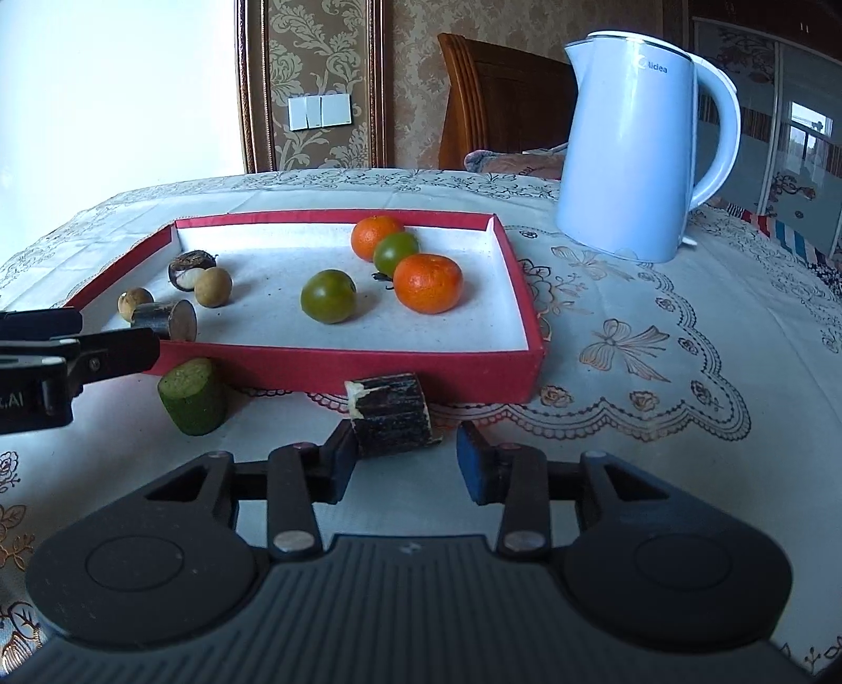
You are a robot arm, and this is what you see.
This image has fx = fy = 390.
- To swap the places of the white electric kettle and the green fruit at (329, 295), which way in the image must the green fruit at (329, 295) move, right or left?
- right
- Suppose the white electric kettle gets bumped rightward in the photo. Does that move it toward the centre?
- no
